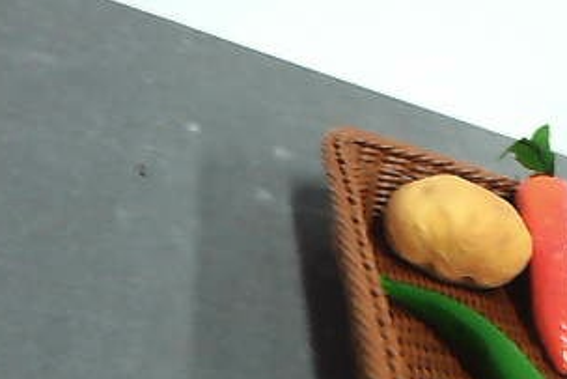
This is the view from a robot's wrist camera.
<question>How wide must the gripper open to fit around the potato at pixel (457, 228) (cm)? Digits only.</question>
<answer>6.2</answer>
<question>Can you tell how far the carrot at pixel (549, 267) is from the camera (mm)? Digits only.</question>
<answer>508</answer>
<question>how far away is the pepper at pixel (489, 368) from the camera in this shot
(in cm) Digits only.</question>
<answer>42.4</answer>
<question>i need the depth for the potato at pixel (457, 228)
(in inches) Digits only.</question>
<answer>19.1</answer>
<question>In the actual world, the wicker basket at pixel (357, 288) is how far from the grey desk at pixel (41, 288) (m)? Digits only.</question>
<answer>0.140</answer>
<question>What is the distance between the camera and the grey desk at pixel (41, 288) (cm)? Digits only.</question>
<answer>37.9</answer>
